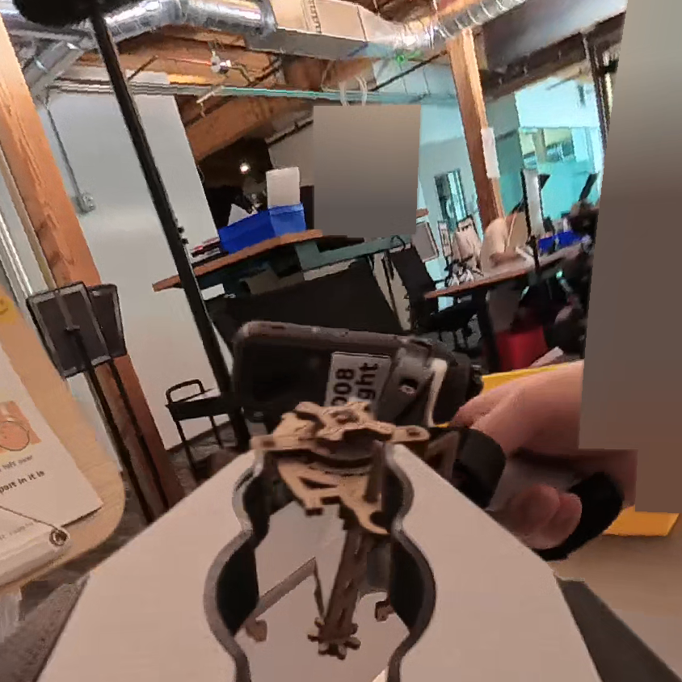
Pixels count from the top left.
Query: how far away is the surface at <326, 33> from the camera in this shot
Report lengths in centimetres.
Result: Approximately 548.8 cm.
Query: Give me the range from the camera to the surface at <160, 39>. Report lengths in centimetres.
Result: Approximately 562.7 cm.
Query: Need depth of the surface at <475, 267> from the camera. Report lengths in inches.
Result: Approximately 196.5 in.
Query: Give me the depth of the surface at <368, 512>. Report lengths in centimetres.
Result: Approximately 16.1 cm.
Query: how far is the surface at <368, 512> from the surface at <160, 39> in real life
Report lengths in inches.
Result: Approximately 237.6 in.
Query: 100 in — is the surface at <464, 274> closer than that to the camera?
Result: No.
